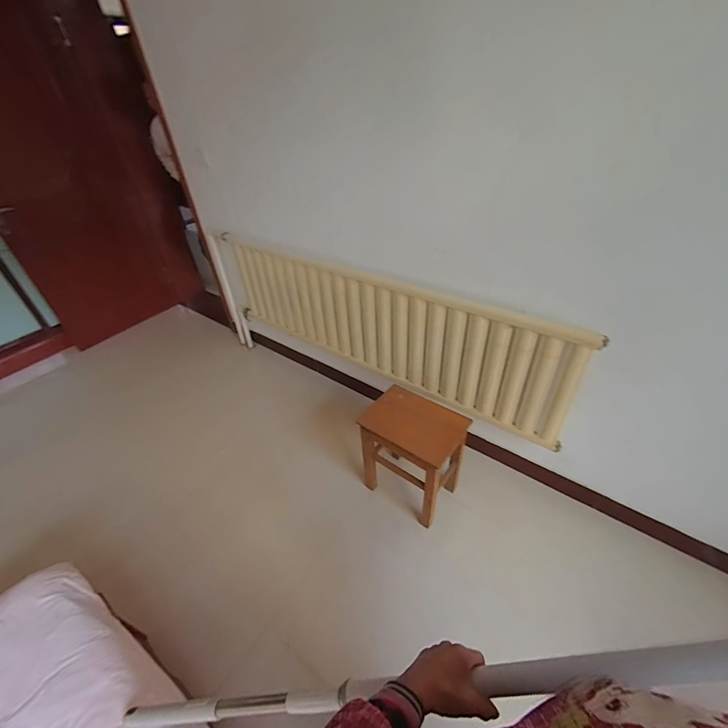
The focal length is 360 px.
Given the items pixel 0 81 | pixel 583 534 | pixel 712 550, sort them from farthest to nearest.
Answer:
1. pixel 0 81
2. pixel 583 534
3. pixel 712 550

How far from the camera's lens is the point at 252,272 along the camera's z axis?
2.00m

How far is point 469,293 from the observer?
1.30 m

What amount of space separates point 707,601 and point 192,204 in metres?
2.98

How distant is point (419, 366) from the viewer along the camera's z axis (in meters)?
1.60

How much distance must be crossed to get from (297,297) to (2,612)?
1.47 metres

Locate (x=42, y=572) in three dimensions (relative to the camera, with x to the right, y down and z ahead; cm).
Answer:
(-78.3, 50.8, 87.7)

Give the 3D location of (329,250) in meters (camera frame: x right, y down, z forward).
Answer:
(-0.150, -0.493, 1.564)

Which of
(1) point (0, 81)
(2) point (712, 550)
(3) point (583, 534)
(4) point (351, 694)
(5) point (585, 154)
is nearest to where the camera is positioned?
(4) point (351, 694)

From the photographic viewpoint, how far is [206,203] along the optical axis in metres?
1.97

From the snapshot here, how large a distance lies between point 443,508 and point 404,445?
0.45 meters

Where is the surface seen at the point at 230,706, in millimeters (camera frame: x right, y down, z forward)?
(-222, 568, 597)

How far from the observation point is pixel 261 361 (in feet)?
7.79

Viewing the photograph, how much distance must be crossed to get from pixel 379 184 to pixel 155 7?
120.3 cm

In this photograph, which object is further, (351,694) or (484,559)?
(484,559)

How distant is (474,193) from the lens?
44.35 inches

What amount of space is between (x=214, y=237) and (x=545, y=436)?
6.511 feet

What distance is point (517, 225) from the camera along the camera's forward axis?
1.07 metres

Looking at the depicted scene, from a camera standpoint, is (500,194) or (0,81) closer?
(500,194)

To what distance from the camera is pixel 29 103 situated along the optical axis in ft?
6.25

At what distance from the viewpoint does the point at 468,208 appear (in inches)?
45.60

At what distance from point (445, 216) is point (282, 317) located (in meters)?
1.13

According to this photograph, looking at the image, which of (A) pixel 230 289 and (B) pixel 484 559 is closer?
(B) pixel 484 559
